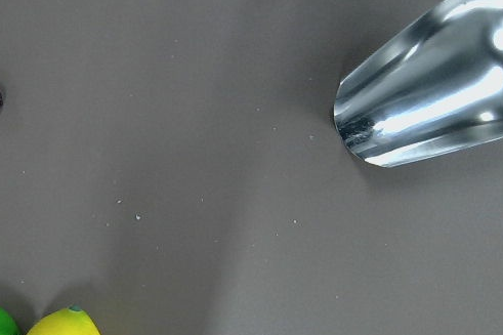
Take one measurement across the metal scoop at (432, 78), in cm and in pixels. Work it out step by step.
Real size ≈ 9.0 cm
Opposite edges: (417, 20), (452, 150)
Size in pixels = √((452 − 417)² + (150 − 20)²) = 135 px
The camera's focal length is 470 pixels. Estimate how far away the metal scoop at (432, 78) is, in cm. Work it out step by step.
Depth = focal length × real size / size in pixels = 470 × 9.0 / 135 = 31.3 cm
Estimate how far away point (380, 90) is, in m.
0.32
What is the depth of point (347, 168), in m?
0.34
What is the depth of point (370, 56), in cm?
32.8
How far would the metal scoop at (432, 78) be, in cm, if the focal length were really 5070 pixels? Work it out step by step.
Depth = focal length × real size / size in pixels = 5070 × 9.0 / 135 = 338.0 cm
